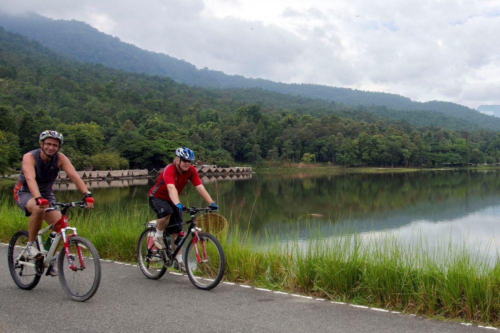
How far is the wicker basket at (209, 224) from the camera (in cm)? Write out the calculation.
Edge pixels: (196, 219), (227, 227)
Actual size: about 41.0 cm
Apparent size = sqrt((227 - 196)^2 + (227 - 219)^2) = 32 px
Focal length: about 410 px
Depth = focal length * actual size / apparent size = 410 * 41.0 / 32 = 525.3 cm
